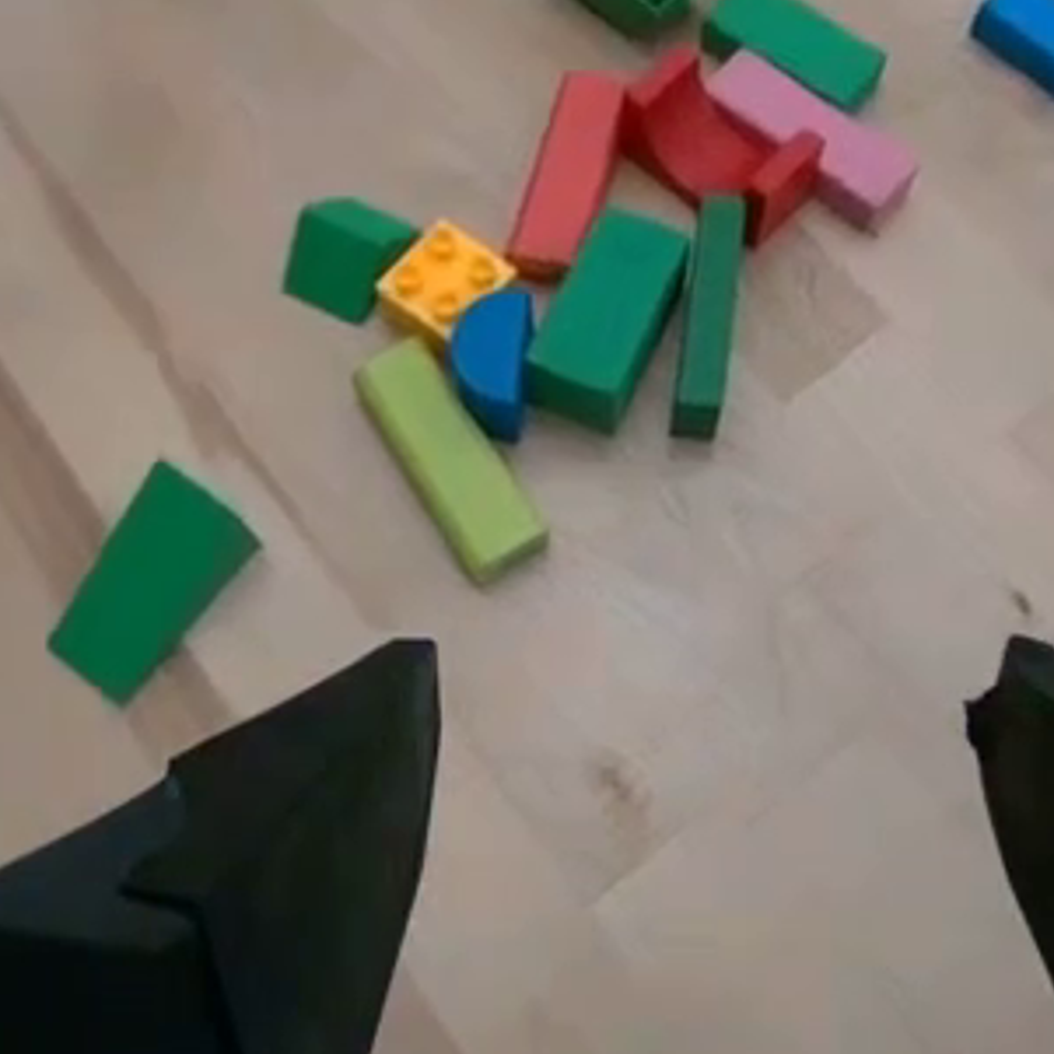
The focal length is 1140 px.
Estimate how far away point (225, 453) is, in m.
0.350
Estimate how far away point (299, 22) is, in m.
0.413
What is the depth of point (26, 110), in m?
0.397
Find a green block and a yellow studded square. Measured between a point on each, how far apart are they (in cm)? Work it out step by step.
Green block: at (180, 544), depth ≈ 32.2 cm
Yellow studded square: at (453, 267), depth ≈ 35.2 cm
Offset across the image ≈ 11.2 cm
Depth offset = 35.2 - 32.2 = 3.0 cm
Total distance = √(offset across the image² + depth offset²) = √(11.2² + 3.0²) = 11.6 cm
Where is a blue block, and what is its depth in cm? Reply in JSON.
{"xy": [1038, 33], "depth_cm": 39.5}
